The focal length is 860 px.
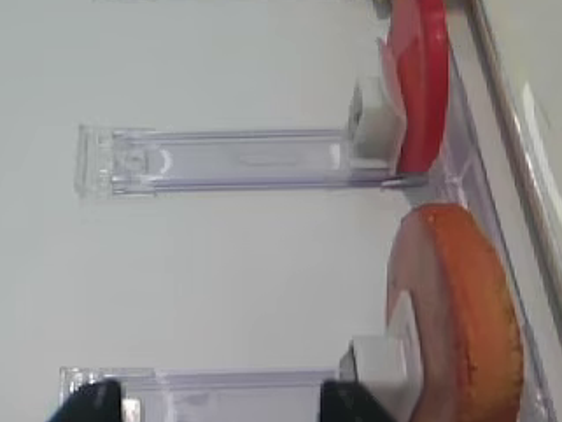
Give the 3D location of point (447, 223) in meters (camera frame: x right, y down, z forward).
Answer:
(0.054, 0.004, 0.284)

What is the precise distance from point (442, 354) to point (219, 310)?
0.411 feet

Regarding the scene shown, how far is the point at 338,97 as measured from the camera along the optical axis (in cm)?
44.7

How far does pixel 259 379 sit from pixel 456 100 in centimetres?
17.3

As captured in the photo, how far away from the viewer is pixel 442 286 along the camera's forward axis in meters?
0.270

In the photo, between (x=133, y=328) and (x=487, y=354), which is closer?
(x=487, y=354)

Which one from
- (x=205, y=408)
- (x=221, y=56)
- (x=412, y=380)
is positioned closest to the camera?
(x=412, y=380)

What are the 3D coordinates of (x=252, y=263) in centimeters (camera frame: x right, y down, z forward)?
(-1.3, 2.4, 38.6)

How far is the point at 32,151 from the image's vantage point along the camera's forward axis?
1.380 feet

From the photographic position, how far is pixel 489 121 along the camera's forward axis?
42.6 cm

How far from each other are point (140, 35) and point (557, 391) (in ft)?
0.915

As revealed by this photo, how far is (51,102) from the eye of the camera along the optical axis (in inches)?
17.32

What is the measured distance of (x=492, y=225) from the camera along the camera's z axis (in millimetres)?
388

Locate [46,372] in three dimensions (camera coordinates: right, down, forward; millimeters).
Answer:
(-98, 67, 351)

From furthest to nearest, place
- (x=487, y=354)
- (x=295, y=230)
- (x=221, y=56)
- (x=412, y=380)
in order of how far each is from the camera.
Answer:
(x=221, y=56) > (x=295, y=230) > (x=412, y=380) > (x=487, y=354)

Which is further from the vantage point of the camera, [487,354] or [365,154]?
[365,154]

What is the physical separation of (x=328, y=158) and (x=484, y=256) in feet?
0.522

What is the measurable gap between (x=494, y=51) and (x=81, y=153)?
21.3 cm

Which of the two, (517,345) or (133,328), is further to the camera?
(133,328)

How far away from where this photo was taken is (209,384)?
1.144 ft

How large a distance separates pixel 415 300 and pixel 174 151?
170 mm

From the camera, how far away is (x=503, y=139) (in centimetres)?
41.8

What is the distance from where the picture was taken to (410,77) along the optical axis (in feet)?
1.213
